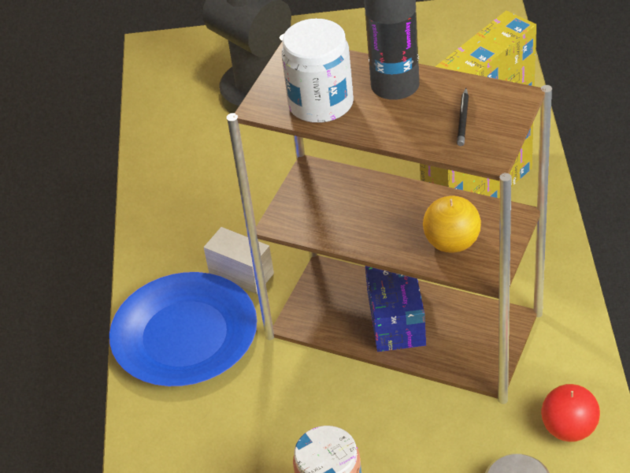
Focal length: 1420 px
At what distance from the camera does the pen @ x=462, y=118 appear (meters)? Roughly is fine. 1.7 m
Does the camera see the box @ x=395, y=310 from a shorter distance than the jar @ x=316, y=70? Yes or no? No
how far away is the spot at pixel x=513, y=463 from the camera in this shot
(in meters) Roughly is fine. 1.8 m
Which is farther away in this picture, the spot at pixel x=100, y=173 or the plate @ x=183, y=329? The spot at pixel x=100, y=173
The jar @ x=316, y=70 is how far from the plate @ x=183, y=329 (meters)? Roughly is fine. 0.6 m
